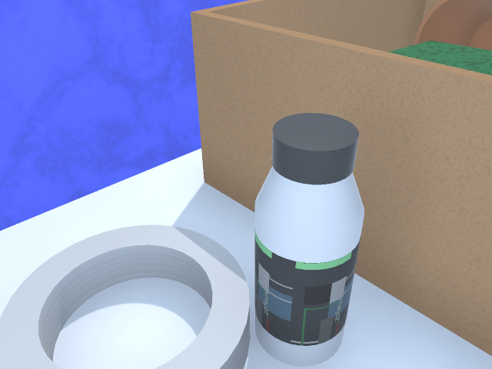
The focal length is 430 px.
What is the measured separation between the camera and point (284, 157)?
5.71 inches

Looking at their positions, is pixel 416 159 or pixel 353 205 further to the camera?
pixel 416 159

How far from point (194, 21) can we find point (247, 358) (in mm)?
188

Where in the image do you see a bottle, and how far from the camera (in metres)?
(307, 238), 0.150 metres

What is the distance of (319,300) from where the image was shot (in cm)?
16.7

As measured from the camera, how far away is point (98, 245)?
0.22 m

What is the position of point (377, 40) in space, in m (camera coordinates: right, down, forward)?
(0.123, -0.135, 0.398)

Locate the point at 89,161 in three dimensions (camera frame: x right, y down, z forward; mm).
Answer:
(-239, -36, 651)

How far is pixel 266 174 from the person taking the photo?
0.26 meters

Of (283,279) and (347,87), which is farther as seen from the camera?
(347,87)

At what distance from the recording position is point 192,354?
169mm

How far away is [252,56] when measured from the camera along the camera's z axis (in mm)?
229

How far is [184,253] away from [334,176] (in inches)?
4.08

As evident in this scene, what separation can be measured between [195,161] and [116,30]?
34.9 centimetres

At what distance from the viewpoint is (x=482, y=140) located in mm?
159

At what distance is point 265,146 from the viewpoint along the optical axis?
25.1cm

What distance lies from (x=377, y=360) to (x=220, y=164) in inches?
6.20

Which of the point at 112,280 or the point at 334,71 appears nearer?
the point at 334,71
